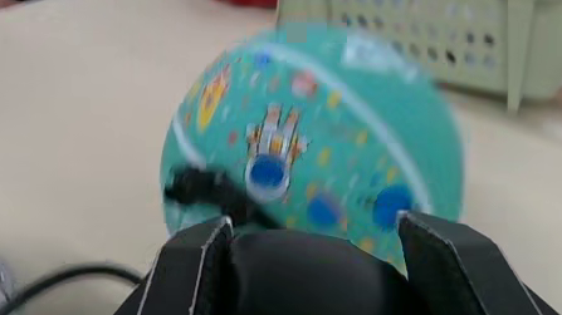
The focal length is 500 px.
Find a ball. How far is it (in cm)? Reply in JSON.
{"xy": [335, 131], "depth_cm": 22.1}
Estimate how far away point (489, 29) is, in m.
0.45
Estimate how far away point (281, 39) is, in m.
0.26
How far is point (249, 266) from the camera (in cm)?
7.9
